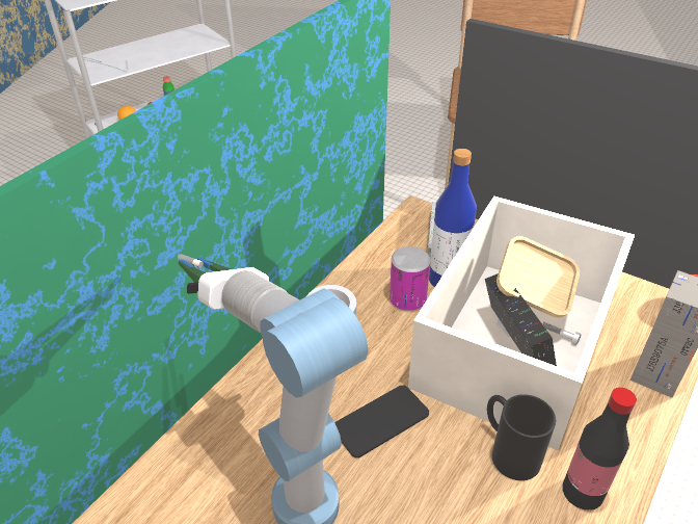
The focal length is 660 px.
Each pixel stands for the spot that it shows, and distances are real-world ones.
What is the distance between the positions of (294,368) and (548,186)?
117.8 cm

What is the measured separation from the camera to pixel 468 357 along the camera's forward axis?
3.401 feet

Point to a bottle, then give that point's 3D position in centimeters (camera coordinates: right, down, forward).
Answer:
(599,452), at (33.6, 25.6, 90.2)

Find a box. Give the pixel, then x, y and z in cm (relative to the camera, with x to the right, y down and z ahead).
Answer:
(520, 323), at (28.8, 10.4, 112.2)

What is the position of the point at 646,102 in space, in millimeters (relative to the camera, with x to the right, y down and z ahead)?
(620, -332, 1406)

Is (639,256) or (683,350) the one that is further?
(639,256)

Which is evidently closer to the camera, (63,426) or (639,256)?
(63,426)

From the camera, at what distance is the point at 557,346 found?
122.8 centimetres

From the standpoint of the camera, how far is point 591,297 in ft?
4.318

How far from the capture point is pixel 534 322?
43.92 inches

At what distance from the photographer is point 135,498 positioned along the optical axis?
0.999 m

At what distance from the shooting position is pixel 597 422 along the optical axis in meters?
0.903

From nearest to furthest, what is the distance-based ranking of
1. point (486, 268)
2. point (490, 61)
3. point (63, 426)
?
point (63, 426)
point (486, 268)
point (490, 61)

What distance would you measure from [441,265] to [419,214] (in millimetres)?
261

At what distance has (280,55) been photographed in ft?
3.641

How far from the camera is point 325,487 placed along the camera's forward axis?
0.978m

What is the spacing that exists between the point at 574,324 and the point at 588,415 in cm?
20.5

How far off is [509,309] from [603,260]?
0.237 metres

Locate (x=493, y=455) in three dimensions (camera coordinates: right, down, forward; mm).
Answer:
(226, 303, 1042)
